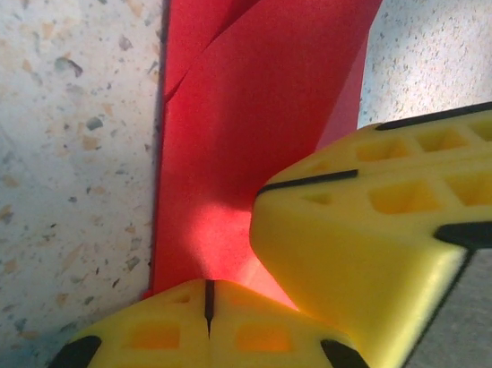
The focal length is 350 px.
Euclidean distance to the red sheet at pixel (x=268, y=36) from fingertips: 70 mm
